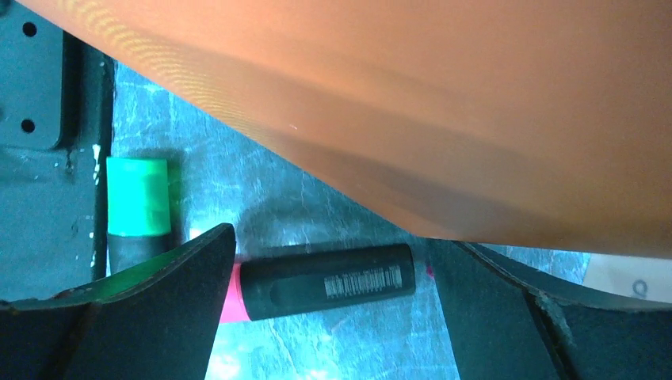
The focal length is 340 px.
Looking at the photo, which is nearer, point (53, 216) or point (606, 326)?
point (606, 326)

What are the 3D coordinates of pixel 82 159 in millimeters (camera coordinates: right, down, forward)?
(-117, -15, 157)

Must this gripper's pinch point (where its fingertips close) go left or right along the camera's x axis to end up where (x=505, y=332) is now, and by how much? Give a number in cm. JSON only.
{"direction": "right", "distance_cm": 4.3}

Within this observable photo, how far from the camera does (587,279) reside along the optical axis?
151 mm

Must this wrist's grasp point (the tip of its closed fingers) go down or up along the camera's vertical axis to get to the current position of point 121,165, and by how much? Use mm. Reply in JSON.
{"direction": "up", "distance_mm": 28}

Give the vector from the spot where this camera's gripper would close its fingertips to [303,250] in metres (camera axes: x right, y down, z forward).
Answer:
(-0.012, 0.011, 0.008)

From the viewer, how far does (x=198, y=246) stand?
0.112m

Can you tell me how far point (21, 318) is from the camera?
0.048 m

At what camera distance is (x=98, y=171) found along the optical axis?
15.8 cm

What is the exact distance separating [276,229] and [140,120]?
0.261 ft

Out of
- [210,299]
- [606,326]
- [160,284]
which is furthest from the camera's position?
[210,299]

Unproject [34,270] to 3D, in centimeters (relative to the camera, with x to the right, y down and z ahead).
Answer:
(-14.5, 3.8, 16.4)

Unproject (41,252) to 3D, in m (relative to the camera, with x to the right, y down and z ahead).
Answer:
(-0.140, 0.030, 0.163)

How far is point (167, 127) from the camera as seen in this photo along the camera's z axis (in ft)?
0.509

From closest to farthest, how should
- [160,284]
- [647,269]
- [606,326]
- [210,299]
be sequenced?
1. [606,326]
2. [160,284]
3. [210,299]
4. [647,269]

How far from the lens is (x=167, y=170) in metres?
0.157

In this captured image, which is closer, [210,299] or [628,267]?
[210,299]

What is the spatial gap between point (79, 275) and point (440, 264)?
0.167 m

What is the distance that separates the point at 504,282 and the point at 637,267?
4.40 inches

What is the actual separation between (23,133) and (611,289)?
0.268 meters

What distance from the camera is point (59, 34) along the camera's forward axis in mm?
143

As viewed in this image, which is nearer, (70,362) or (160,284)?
(70,362)

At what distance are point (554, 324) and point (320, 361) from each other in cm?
12.4

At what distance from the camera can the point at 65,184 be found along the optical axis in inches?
6.26

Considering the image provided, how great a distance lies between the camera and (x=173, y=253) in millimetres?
105

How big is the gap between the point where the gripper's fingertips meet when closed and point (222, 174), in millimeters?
56

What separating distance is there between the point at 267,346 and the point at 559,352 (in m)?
0.133
